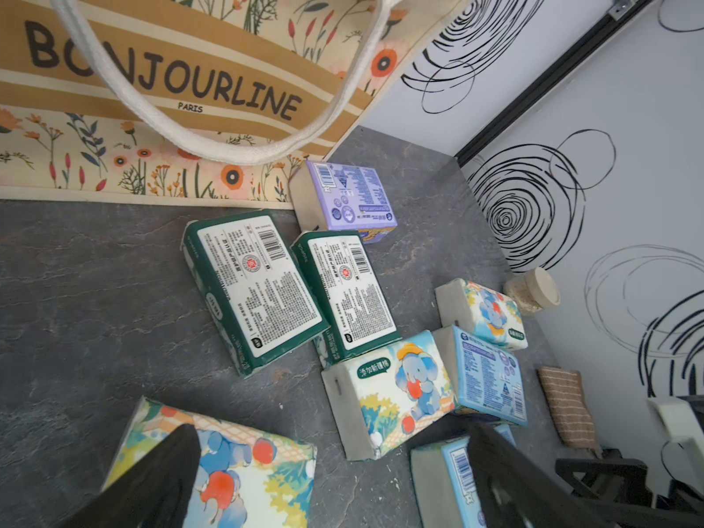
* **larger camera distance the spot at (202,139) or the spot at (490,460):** The spot at (202,139).
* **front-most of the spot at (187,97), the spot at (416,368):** The spot at (187,97).
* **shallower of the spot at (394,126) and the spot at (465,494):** The spot at (465,494).
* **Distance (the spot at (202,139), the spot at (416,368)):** 0.300m.
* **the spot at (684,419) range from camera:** 0.267m.
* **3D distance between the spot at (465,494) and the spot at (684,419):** 0.196m.
